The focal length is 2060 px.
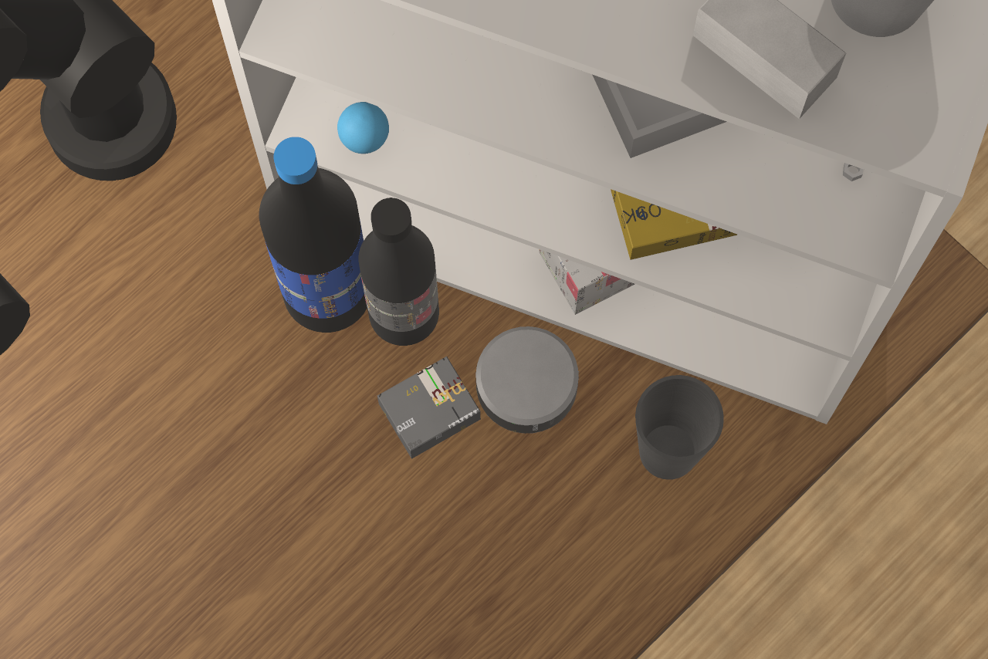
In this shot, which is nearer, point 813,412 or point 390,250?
point 390,250

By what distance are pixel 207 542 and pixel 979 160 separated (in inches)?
57.93

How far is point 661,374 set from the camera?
1737 mm

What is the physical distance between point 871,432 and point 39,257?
1.281 m

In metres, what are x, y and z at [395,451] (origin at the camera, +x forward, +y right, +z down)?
(1.717, -0.082, 0.102)

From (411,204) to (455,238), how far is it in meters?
0.049

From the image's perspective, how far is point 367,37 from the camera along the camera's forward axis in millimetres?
1443

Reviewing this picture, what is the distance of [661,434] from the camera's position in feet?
5.634

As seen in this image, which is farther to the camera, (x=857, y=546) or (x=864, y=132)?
(x=857, y=546)

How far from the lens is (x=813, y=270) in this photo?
5.160 feet

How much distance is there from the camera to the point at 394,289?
1.609m

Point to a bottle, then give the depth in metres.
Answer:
(398, 275), 1.595 metres

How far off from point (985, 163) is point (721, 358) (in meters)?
1.188

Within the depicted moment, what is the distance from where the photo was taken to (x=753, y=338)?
1736 millimetres

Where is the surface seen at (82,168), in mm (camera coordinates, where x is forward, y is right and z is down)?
(1766, -352, -138)

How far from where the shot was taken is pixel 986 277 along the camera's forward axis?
1.763 meters

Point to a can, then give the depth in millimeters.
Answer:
(526, 380), 1699 millimeters

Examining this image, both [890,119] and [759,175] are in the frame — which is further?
[759,175]

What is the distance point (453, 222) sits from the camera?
176.8 centimetres
